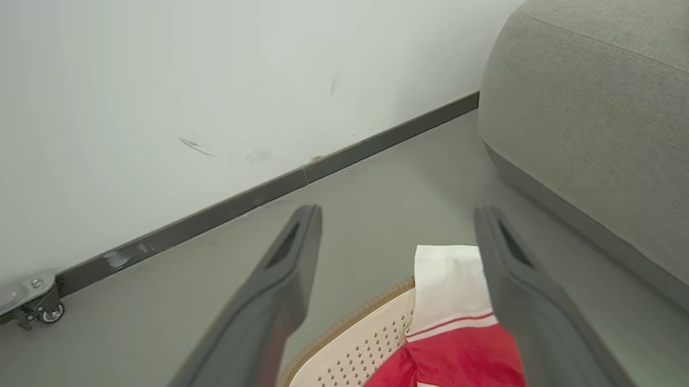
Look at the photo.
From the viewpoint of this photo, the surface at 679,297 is forty-six centimetres away.
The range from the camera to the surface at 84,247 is seventy-two centimetres.
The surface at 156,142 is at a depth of sixty-six centimetres.
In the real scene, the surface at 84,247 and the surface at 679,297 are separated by ninety-two centimetres, point to point.
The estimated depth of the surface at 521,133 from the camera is fifty-seven centimetres.
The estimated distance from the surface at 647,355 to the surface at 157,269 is seventy-nine centimetres.
